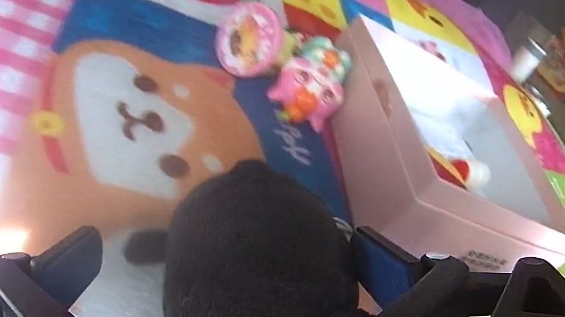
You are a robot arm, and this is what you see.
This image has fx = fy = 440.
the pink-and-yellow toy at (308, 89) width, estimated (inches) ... 1.9
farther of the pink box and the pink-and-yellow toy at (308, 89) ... pink-and-yellow toy
